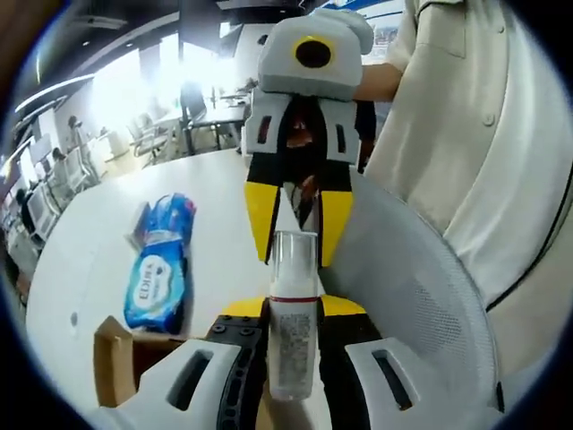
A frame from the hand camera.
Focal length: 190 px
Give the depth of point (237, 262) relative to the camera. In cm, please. Approximately 33.1 centimeters
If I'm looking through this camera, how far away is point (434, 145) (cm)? Approximately 18.6 centimeters
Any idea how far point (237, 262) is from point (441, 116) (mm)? Approximately 405 millimeters
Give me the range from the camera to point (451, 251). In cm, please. Approximately 16.7 centimeters
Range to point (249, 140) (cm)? Approximately 11.9 centimeters
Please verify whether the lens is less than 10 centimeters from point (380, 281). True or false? False
